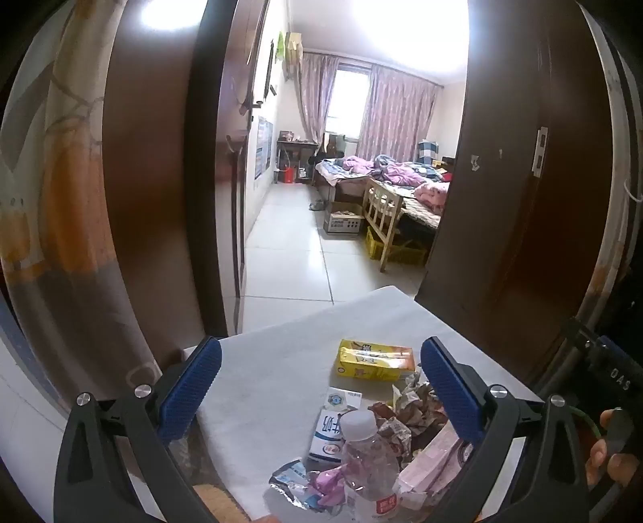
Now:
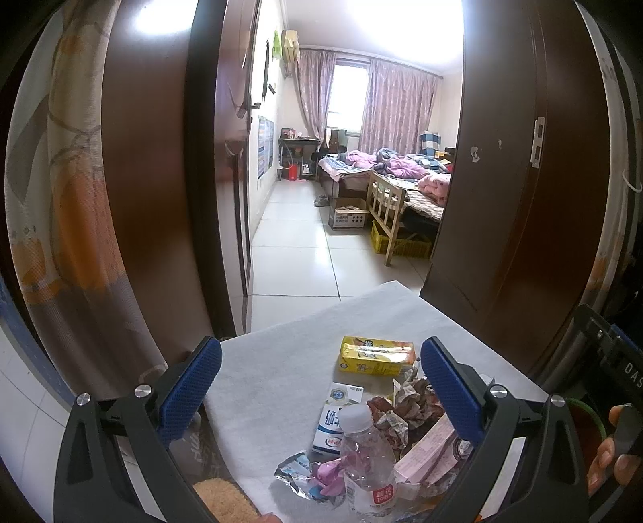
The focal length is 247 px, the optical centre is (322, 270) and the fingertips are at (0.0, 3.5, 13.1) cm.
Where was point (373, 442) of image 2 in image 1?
[376, 450]
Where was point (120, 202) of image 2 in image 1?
[115, 188]
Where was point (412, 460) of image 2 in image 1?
[418, 468]
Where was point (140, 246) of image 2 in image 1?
[133, 236]
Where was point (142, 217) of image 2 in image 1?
[137, 205]
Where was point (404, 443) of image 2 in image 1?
[407, 451]
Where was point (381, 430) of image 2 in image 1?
[384, 437]
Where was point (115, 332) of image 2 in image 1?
[101, 322]
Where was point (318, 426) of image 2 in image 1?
[315, 433]
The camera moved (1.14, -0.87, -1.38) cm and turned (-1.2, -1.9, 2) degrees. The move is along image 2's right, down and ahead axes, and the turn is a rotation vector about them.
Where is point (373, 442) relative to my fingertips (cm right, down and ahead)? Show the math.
Same point in image 1: (376, 450)
Lens distortion: too large to triangulate
Depth ≈ 18.6 cm
Right of the camera ≈ 4.8 cm
Down from the camera ≈ 16.0 cm
Offset = (right, down, depth) − fingertips = (4.8, 16.0, 18.6) − (0.0, 3.5, 13.1) = (4.8, 12.5, 5.5) cm
Would closing now pinch that exact spot? no
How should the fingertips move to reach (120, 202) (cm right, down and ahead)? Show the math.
Same point in image 1: (115, 188)
Lens distortion: too large to triangulate
Depth ≈ 18.8 cm
Right of the camera ≈ -21.3 cm
Down from the camera ≈ -7.3 cm
Offset = (right, down, depth) − fingertips = (-21.3, -7.3, 18.8) − (0.0, 3.5, 13.1) = (-21.3, -10.8, 5.7) cm
Would closing now pinch that exact spot? no
